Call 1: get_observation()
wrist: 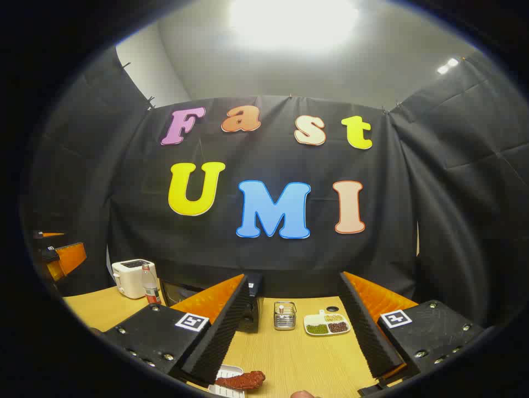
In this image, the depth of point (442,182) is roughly 0.532 m.
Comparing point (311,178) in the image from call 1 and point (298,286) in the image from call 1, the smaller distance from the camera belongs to point (298,286) in the image from call 1.
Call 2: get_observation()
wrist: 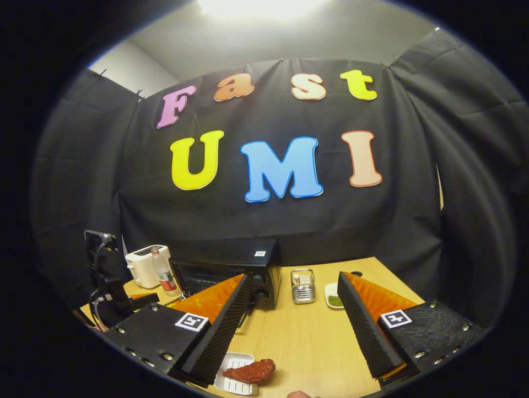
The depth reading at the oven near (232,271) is 0.432 m.
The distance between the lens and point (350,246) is 0.696 m.
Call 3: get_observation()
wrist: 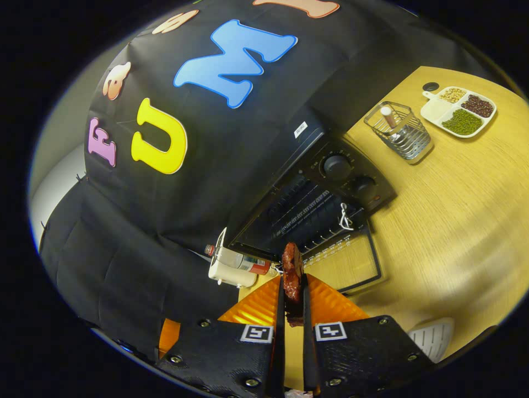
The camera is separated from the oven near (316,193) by 0.389 m.
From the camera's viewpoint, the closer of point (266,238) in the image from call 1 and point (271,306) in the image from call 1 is point (271,306) in the image from call 1.
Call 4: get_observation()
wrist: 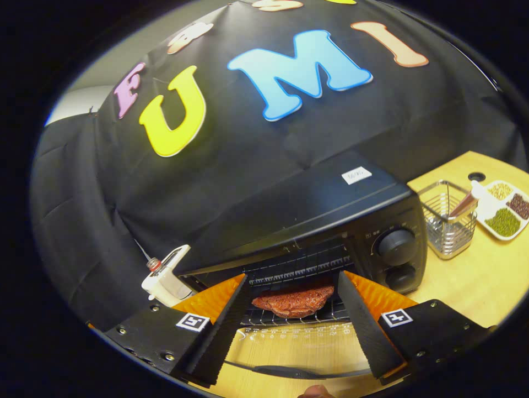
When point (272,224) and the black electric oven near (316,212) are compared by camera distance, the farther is point (272,224).
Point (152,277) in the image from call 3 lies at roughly 0.988 m from the camera.
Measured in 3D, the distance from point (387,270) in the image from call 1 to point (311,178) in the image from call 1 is 0.676 m.
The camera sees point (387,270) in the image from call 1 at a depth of 0.670 m.
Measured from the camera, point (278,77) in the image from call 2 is 0.770 m away.
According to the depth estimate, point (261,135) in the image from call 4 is 0.447 m from the camera.
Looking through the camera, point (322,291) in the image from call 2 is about 0.487 m away.
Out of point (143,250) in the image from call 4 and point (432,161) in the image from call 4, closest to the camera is point (432,161) in the image from call 4.
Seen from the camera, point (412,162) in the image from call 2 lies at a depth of 0.613 m.
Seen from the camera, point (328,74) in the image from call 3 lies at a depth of 0.360 m.
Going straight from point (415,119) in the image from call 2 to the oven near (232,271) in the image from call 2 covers 1.135 m.
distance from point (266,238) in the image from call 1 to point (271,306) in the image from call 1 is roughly 0.353 m
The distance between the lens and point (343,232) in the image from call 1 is 0.773 m.
